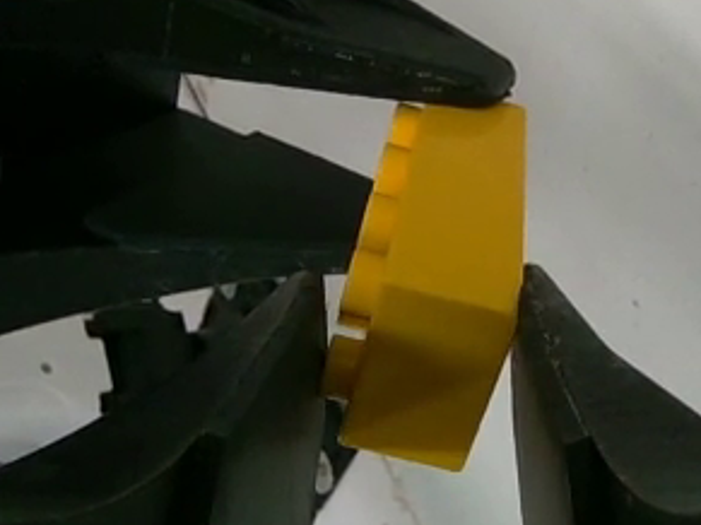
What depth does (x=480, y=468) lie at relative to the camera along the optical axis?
0.51m

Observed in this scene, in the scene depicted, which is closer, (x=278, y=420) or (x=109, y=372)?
(x=278, y=420)

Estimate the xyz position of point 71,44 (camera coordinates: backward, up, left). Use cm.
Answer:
(-14.9, 3.4, 4.3)

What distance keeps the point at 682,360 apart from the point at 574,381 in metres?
0.32

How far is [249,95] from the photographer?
70.5 cm

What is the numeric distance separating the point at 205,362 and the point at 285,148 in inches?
4.40

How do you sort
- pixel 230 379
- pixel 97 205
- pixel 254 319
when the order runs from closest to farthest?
pixel 230 379 → pixel 254 319 → pixel 97 205

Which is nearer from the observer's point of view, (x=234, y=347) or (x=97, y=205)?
(x=234, y=347)

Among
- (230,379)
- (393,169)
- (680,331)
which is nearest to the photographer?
(230,379)

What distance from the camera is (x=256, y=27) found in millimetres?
154

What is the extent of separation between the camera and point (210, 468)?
8.5cm

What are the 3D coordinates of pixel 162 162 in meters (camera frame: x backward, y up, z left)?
(-0.201, 0.021, 0.038)

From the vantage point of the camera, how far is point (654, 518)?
0.05 meters

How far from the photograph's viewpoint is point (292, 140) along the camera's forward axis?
65.5 cm

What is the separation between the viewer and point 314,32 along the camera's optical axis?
0.516 feet

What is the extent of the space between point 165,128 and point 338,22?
0.207ft

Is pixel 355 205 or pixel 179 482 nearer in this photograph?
pixel 179 482

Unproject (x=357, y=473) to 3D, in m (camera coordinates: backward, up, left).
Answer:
(-0.612, -0.130, -0.006)

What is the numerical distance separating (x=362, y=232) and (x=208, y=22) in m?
0.04

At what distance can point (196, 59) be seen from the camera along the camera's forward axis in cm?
15.5

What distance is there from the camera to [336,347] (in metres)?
0.13

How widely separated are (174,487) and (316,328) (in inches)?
2.52

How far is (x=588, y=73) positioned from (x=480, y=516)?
0.792 feet
